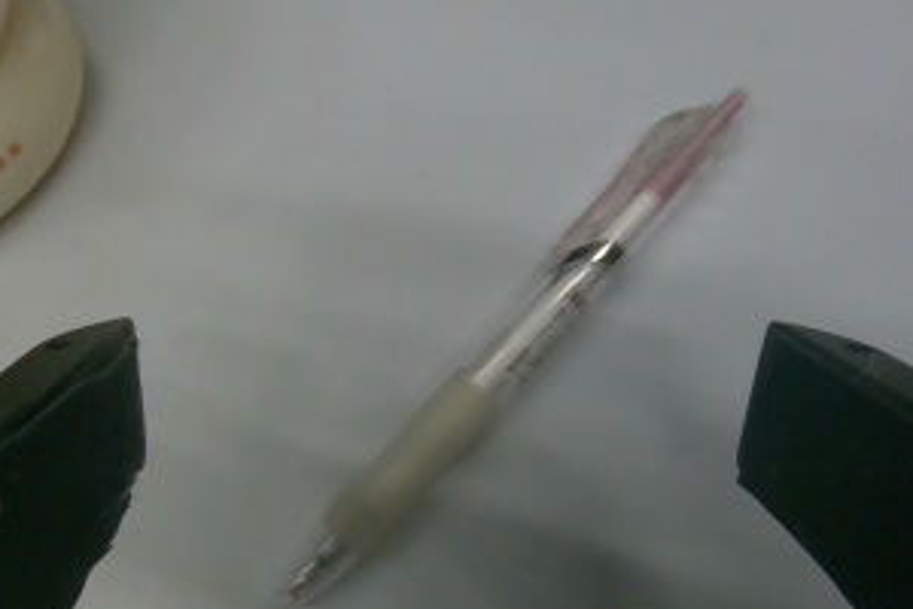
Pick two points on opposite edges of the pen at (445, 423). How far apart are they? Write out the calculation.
True size ≈ 14.2 cm
Edge pixels: (293, 602), (718, 104)
Size in the image = sqrt((718 - 293)^2 + (602 - 104)^2) = 655 px
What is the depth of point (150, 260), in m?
0.166
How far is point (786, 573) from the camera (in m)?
0.118
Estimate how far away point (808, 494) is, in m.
0.080
